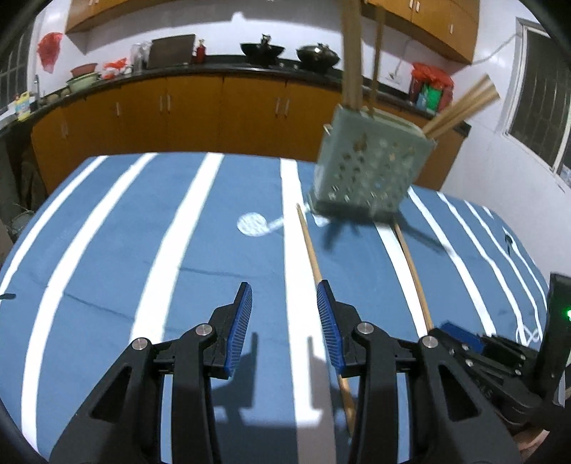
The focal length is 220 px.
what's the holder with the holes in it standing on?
It's standing on the striped cloth covering the table.
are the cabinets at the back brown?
Yes, they're brown.
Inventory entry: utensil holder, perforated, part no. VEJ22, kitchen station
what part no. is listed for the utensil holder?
VEJ22
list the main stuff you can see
A striped tablecloth, a perforated holder with wooden utensils, thin wooden sticks, wooden cabinets, a dark countertop with pans on it, and black gripper parts.
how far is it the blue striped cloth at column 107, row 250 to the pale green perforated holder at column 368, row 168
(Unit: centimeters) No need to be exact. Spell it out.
Thirty-two centimetres.
